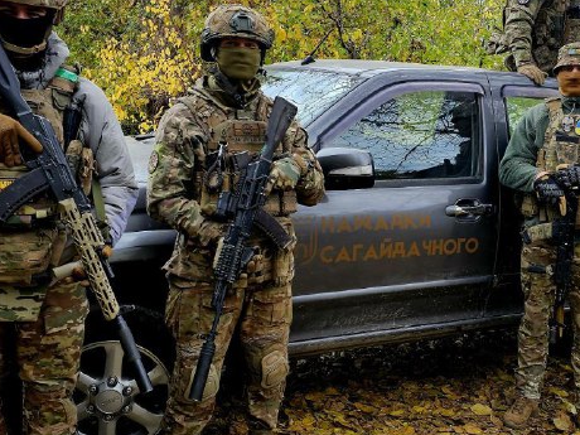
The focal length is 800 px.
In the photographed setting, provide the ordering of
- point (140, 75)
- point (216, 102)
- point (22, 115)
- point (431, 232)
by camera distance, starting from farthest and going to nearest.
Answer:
point (140, 75)
point (431, 232)
point (216, 102)
point (22, 115)

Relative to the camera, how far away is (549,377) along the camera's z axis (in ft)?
16.4

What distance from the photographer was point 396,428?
13.9 feet

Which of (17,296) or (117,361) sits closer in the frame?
(17,296)

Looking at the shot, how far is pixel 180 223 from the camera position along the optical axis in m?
3.16

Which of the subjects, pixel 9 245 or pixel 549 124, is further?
pixel 549 124

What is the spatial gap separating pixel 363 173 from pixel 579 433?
193 cm

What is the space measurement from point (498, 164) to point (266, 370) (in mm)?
1818

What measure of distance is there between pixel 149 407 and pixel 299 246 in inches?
38.9

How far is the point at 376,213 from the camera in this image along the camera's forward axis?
3965mm

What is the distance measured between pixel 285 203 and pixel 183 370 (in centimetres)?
80

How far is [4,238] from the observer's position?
277 centimetres

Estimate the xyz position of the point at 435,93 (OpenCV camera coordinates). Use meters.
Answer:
(0.78, -0.66, 4.28)

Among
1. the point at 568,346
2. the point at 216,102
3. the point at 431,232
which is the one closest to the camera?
the point at 216,102

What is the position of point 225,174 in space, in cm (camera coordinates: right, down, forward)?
(-26, -17, 323)

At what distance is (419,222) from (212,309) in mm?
1305

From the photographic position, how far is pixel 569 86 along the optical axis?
4146mm

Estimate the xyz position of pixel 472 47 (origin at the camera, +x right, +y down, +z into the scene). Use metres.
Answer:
(1.91, -1.78, 8.37)

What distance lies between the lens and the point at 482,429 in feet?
14.0

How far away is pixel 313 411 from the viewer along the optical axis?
4.35m

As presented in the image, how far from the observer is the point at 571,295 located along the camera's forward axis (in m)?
4.21

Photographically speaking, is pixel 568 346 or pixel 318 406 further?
pixel 568 346

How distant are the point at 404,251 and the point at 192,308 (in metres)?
1.26
